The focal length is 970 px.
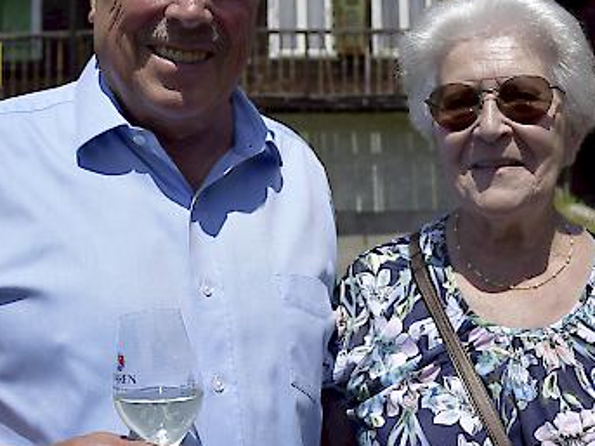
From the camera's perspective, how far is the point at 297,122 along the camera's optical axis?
18015mm

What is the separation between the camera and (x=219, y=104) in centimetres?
230

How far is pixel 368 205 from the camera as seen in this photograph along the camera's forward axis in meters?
18.2

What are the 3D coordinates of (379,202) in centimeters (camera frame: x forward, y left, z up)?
(1818, -152, 39)

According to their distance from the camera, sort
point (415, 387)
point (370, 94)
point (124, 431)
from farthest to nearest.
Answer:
1. point (370, 94)
2. point (415, 387)
3. point (124, 431)

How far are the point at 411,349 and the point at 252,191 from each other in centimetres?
58

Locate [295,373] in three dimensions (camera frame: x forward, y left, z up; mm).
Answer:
(2213, 4, -341)

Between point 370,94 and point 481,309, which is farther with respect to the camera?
point 370,94

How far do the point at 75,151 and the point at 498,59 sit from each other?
1144 millimetres

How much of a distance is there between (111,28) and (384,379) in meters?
1.09

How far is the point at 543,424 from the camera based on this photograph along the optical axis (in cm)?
234

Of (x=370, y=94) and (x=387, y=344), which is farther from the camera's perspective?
(x=370, y=94)

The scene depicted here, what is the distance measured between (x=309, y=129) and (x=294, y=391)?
1594 centimetres

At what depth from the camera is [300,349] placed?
2.24 metres

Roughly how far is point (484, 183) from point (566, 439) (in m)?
0.67

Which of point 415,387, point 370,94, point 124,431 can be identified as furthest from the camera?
point 370,94

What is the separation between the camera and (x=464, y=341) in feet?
8.12

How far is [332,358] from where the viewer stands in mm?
2569

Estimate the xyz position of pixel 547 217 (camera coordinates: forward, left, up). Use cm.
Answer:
(267, -68, 1)

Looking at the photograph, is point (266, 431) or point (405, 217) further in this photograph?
point (405, 217)

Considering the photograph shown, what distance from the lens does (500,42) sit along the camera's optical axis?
259cm

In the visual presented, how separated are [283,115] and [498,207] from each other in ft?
50.9

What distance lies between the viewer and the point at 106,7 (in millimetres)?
2253
